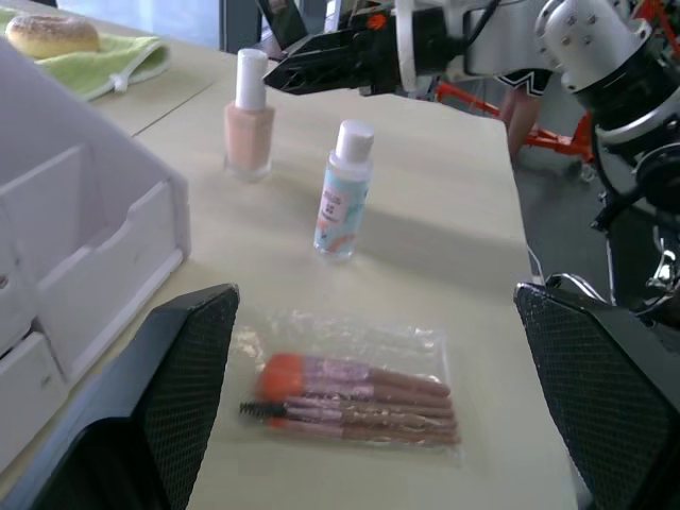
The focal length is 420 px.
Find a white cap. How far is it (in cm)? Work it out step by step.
Pixel: (251, 92)
Endpoints: (250, 109), (253, 49)
Size in pixels = sqrt((253 - 250)**2 + (109 - 49)**2) = 60 px
True size ~ 4.6 cm
Distance from the camera = focal length * true size / size in pixels = 420 * 4.6 / 60 = 32.2 cm
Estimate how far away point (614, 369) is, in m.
0.066
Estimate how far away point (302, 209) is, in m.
0.367
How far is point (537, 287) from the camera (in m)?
0.095
